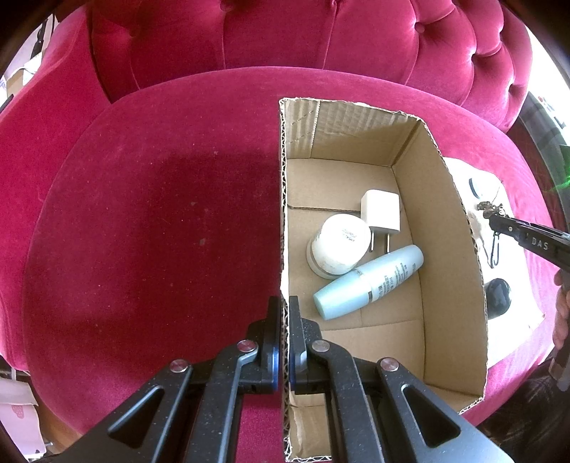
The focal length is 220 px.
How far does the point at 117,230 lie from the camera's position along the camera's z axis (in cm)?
16.0

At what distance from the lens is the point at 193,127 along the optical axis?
0.681 ft

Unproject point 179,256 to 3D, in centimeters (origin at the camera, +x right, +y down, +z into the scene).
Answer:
(-7.6, 0.7, 15.4)

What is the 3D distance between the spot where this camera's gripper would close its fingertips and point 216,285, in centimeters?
4.8

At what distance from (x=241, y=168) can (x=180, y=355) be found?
6.27 inches

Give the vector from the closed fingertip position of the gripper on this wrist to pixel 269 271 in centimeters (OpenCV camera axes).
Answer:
(-0.7, -1.8, 2.2)

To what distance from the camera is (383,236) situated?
16.0 centimetres

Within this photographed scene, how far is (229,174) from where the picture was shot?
0.597 feet

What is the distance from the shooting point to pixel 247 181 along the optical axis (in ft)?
0.589

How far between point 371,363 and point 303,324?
33 mm

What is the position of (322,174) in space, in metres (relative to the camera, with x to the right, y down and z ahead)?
(0.036, -0.062, 0.180)

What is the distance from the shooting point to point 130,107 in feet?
0.781

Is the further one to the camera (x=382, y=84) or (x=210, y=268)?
(x=382, y=84)

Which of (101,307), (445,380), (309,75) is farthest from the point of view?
(309,75)

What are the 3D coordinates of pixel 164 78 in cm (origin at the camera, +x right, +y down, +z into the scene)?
(-21.4, -31.3, 27.5)

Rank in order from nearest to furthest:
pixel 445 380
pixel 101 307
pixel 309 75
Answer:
1. pixel 445 380
2. pixel 101 307
3. pixel 309 75

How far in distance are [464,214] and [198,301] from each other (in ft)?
0.613

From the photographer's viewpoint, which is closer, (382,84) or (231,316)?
(231,316)

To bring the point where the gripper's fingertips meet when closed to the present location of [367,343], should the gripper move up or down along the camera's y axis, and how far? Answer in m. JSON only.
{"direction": "down", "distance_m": 0.033}

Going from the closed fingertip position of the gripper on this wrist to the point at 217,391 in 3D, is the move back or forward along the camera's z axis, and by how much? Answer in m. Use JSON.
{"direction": "back", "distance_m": 0.078}

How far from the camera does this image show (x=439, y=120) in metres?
0.242

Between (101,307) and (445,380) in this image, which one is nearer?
(445,380)

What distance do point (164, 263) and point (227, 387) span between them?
125 millimetres

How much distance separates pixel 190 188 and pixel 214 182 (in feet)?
0.073

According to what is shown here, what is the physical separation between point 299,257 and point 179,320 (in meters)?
0.097

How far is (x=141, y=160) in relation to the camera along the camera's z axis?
190 mm

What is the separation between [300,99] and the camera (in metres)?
0.129
